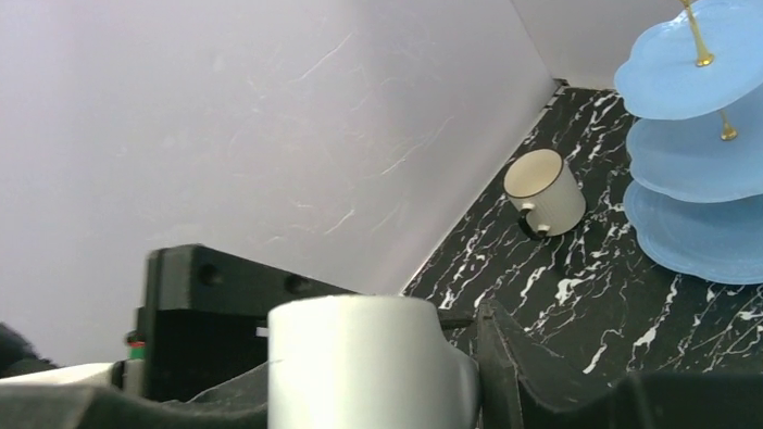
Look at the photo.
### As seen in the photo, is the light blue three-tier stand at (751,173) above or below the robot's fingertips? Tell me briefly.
In the photo, the light blue three-tier stand at (751,173) is above the robot's fingertips.

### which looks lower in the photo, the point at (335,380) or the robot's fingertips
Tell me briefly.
The point at (335,380) is lower in the photo.

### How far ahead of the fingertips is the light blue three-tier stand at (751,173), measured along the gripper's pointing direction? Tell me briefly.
25.6 centimeters in the pointing direction.

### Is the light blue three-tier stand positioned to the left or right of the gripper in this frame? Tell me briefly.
right

